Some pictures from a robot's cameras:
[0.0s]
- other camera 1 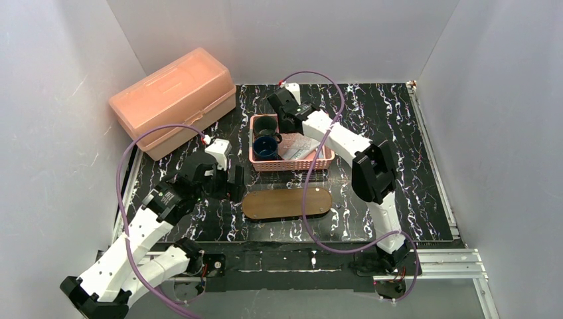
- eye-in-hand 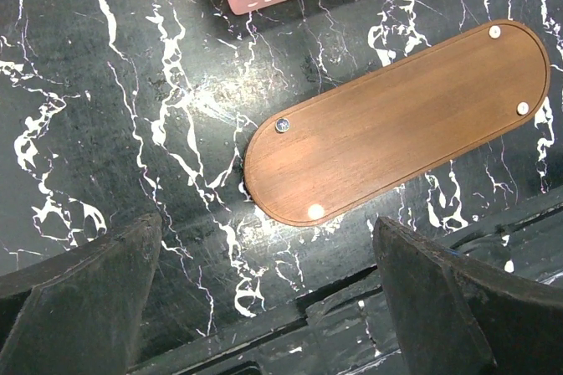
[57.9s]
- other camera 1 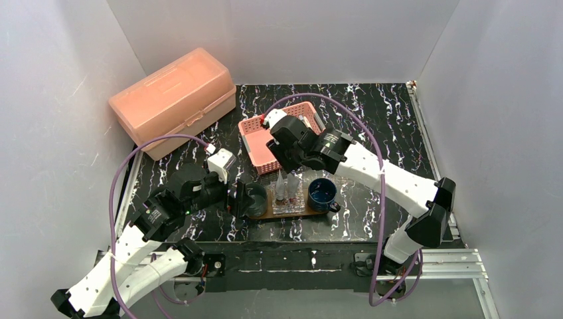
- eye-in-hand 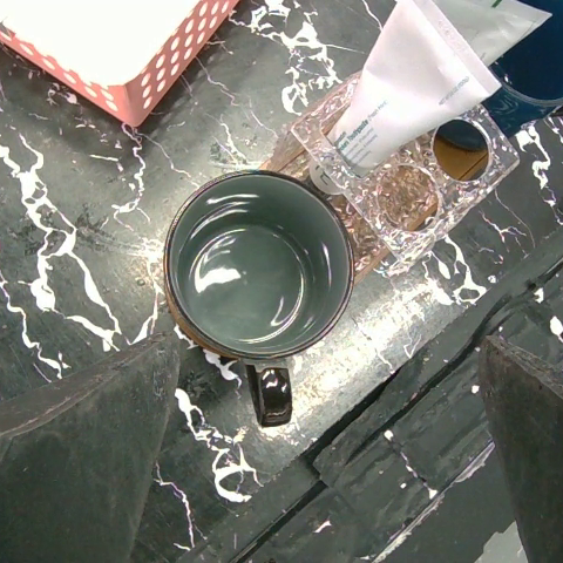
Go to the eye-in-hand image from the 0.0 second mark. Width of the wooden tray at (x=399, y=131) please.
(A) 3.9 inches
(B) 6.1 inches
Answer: A
